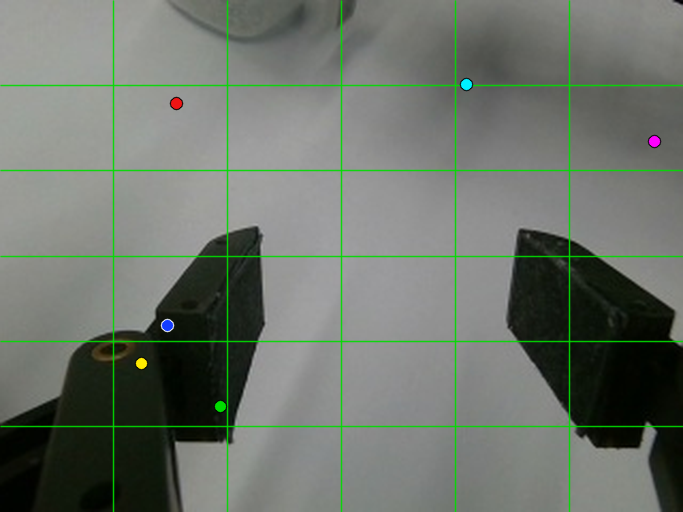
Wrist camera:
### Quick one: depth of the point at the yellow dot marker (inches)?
2.6 in

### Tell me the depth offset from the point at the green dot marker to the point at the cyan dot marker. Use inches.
8.2 in

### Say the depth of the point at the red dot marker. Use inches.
9.2 in

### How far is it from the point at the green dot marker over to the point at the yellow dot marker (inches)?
0.6 in

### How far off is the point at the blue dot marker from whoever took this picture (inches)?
2.8 in

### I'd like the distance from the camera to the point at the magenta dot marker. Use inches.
11.6 in

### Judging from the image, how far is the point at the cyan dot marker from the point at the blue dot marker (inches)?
10.4 in

